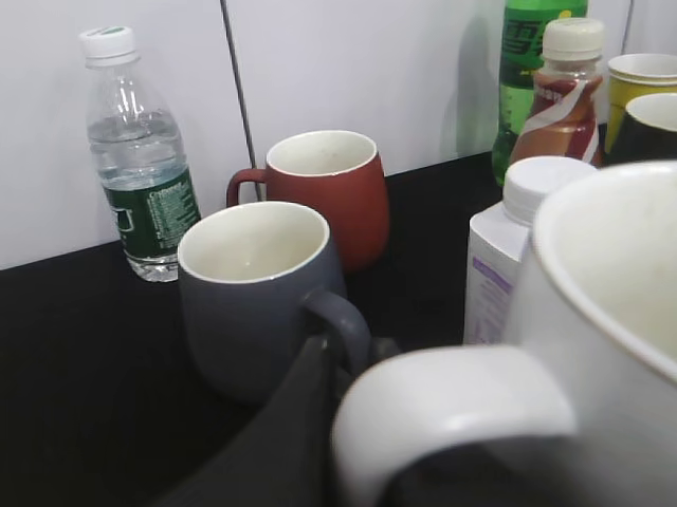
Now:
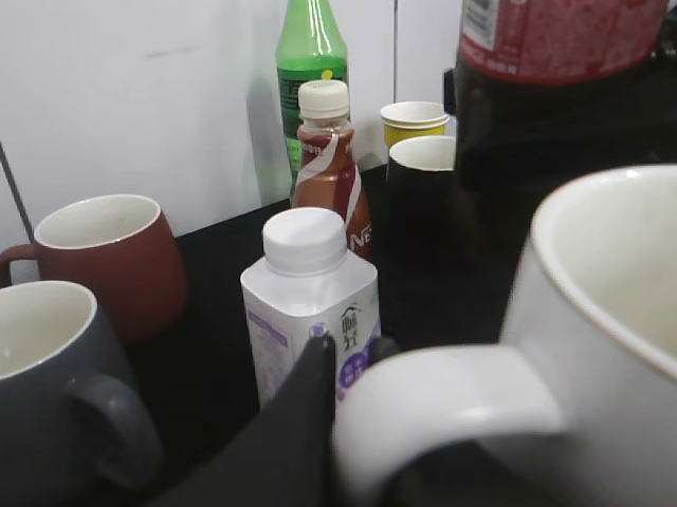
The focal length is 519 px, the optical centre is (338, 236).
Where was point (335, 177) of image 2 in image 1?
[571, 129]
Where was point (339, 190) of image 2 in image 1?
[574, 143]
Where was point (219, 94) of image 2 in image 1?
[435, 36]
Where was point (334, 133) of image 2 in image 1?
[579, 79]
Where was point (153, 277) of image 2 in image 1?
[364, 213]
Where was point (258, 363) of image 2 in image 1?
[472, 312]
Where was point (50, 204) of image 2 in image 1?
[271, 135]
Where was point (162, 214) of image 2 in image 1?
[378, 154]
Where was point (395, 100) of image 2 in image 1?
[624, 52]
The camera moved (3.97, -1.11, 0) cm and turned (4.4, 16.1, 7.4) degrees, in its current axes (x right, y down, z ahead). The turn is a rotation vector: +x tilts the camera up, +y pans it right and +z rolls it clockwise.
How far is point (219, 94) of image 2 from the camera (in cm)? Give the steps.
In image 1: (435, 36)
Lens distortion: small
Without the rotation = (435, 36) rotated by (-4.4, -16.1, -7.4) degrees = (264, 81)
Parallax in x = 264 - 219 = 45 px
Pixels from centre = 264 - 338 = -74 px
Depth = (focal length * move right - pixels from centre * move ahead) / parallax = (519 * 3.97 - (-74) * 0) / 45 = (2060.43 - 0) / 45 = 2060.43 / 45 = 45.8 cm
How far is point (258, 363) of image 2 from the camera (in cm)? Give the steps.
In image 1: (472, 312)
Lens distortion: small
Without the rotation = (472, 312) rotated by (-4.4, -16.1, -7.4) degrees = (335, 342)
Parallax in x = 335 - 258 = 77 px
Pixels from centre = 335 - 338 = -3 px
Depth = (focal length * move right - pixels from centre * move ahead) / parallax = (519 * 3.97 - (-3) * 0) / 77 = (2060.43 - 0) / 77 = 2060.43 / 77 = 26.8 cm
